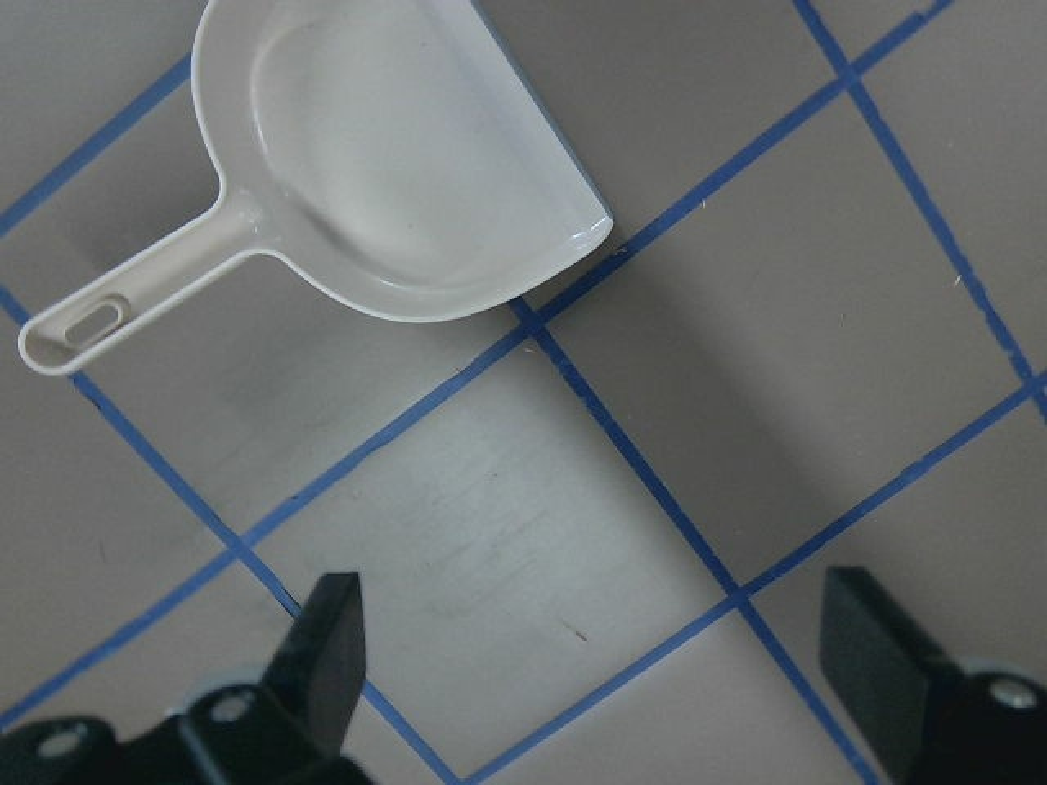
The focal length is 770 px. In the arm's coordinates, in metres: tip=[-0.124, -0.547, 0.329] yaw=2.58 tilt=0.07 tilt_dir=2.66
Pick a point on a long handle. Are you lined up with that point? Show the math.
Long handle: pixel (118, 303)
Going straight down, the gripper lands at: (531, 349)
Offset right in the picture ≈ -0.210 m
Offset up in the picture ≈ 0.041 m
Picture right, in the arm's axes = (cos(yaw), sin(yaw)) = (cos(2.58), sin(2.58)) = (-0.846, 0.533)
Picture up, in the arm's axes = (-sin(yaw), cos(yaw)) = (-0.533, -0.846)
Move = offset right · picture right + offset up · picture up = -0.210 · (-0.846, 0.533) + 0.041 · (-0.533, -0.846) = (0.156, -0.147) m
Target = tip + move = (-0.124, -0.547) + (0.156, -0.147) = (0.032, -0.694) m
Length of the move = √(0.156² + (-0.147)²) = 0.214 m
Lined up (within 0.02 m)? 0.214 ≥ 0.02, so no
